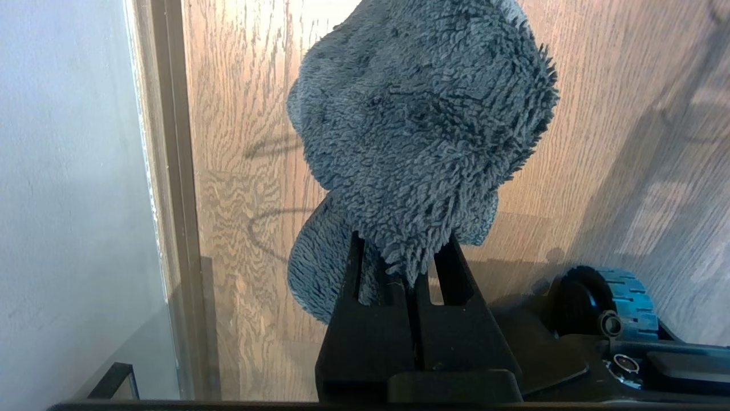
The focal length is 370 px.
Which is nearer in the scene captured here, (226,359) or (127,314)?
(127,314)

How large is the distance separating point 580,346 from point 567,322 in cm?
13.7

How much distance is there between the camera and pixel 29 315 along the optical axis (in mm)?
294

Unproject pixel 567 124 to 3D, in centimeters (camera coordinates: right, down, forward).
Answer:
(25.9, -11.2, 47.4)

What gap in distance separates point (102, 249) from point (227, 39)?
0.880ft

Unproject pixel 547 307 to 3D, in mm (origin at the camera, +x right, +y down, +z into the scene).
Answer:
(289, 154, 588)

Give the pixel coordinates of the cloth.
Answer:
(422, 126)

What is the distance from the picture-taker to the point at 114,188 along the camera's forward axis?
1.231 feet

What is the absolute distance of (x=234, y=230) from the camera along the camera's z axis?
55.5 centimetres

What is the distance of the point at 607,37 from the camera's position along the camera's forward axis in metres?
0.426

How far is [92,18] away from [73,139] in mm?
105

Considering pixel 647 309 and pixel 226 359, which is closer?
pixel 647 309

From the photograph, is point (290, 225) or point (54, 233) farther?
point (290, 225)

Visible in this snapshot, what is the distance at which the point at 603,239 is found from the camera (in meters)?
0.550

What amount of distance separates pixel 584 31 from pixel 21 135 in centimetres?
54.5

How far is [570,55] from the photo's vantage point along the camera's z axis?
1.430 feet

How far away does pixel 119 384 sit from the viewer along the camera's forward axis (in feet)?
1.364

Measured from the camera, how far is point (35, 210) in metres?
0.286
